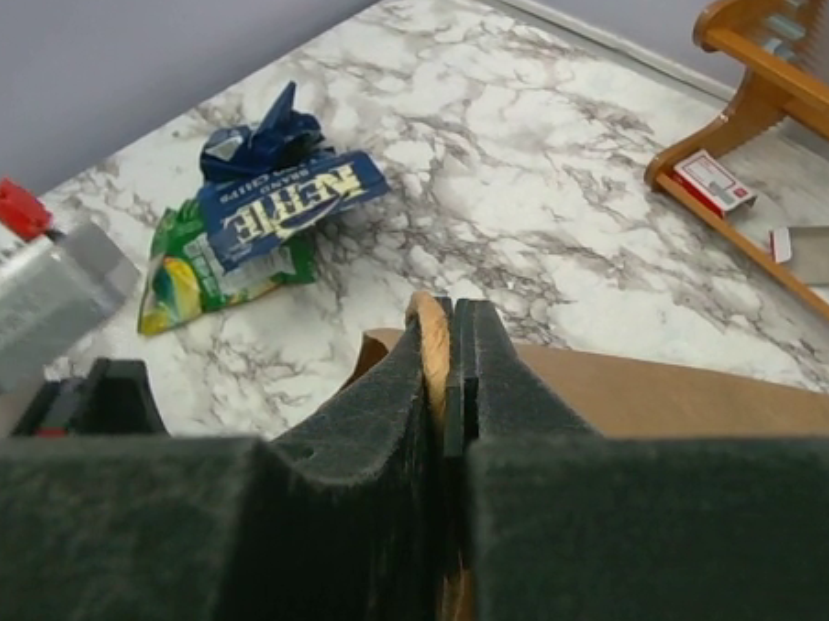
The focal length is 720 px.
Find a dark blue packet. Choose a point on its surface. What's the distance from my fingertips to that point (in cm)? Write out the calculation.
Where the fingertips would meet: pixel (456, 310), depth ≈ 14.9 cm
Dark blue packet: pixel (255, 213), depth ≈ 57.7 cm
Ahead = object depth − fingertip depth = 57.7 − 14.9 = 42.8 cm
Right of the fingertips ≈ -18.0 cm
Down from the fingertips ≈ -2.5 cm
Distance = √(ahead² + right² + down²) = √(42.8² + (-18.0)² + (-2.5)²) = 46.5 cm
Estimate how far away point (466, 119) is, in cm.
76.8
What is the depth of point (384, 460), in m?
0.07
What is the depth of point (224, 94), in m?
0.84
